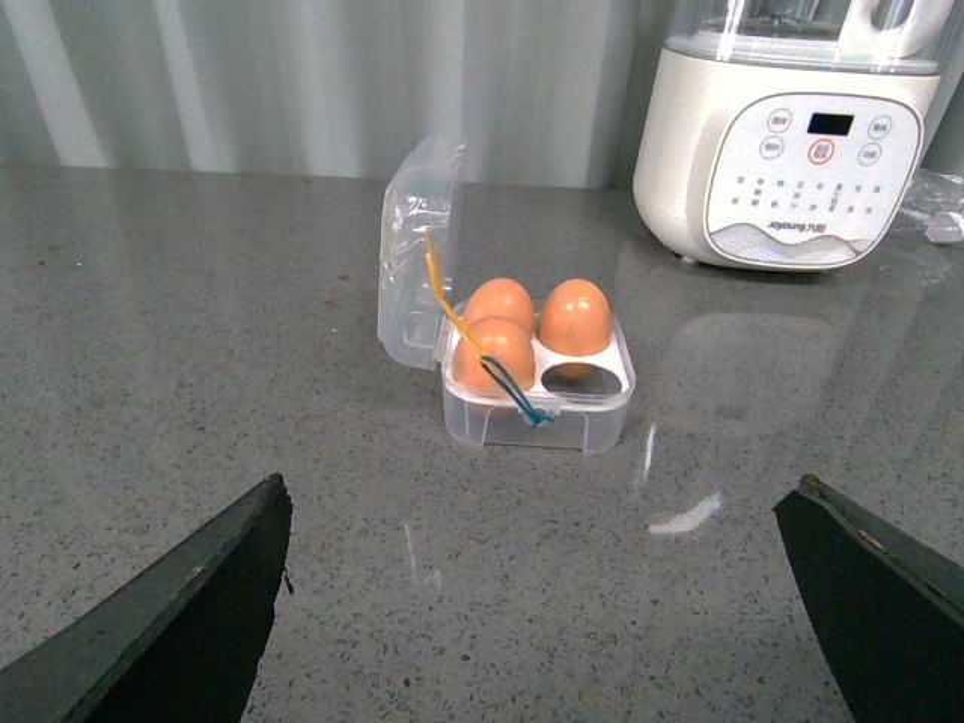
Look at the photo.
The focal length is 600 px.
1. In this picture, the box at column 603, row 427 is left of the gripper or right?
right
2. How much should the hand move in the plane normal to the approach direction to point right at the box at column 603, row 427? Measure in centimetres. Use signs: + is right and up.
[5.2, -10.6]
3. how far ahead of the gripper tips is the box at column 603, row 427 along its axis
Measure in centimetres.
17.0
